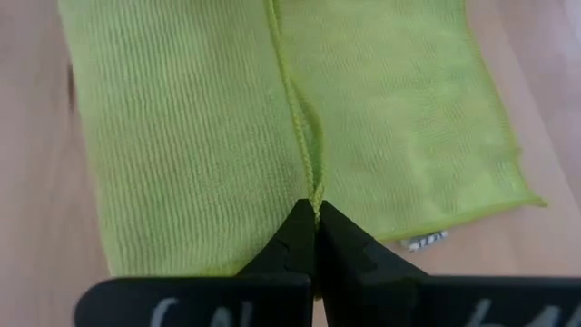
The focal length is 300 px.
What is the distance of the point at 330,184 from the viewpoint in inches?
5.39

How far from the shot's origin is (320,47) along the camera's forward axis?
153 millimetres

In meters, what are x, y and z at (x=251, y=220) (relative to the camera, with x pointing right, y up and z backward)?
(-0.016, -0.023, -0.123)

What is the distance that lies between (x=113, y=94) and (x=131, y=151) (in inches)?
1.04

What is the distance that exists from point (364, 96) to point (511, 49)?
3.96 inches

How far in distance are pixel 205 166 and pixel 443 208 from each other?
116 millimetres

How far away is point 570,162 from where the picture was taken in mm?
163

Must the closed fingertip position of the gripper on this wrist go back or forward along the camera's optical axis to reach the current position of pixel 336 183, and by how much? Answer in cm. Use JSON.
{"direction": "forward", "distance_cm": 2.9}

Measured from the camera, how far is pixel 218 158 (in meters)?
0.13

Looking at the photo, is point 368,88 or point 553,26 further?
point 553,26

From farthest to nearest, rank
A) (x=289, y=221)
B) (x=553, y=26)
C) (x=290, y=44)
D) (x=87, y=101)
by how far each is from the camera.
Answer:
(x=553, y=26) → (x=290, y=44) → (x=87, y=101) → (x=289, y=221)

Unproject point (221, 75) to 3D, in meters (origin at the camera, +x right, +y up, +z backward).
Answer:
(-0.031, 0.041, -0.135)

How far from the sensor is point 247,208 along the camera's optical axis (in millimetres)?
124

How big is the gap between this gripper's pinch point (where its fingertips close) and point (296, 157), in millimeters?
34

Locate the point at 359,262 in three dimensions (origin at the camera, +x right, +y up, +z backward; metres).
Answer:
(0.015, -0.021, -0.063)

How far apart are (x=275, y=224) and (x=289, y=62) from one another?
0.263 feet

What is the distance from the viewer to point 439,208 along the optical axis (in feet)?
0.48

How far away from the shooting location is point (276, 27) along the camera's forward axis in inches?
5.81

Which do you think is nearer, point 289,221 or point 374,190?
point 289,221

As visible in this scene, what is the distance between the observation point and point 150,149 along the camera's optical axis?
122 mm

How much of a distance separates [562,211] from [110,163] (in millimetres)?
225

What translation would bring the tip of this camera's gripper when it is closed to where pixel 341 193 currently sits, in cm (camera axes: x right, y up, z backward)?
(1.3, 0.5, -2.8)

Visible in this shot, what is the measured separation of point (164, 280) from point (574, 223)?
0.21 m

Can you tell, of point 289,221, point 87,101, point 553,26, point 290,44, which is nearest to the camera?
point 289,221

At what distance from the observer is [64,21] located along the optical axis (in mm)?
128

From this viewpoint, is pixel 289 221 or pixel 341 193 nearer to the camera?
pixel 289 221

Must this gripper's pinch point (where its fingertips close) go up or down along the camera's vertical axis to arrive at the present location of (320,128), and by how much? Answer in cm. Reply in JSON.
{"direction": "up", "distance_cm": 3.6}
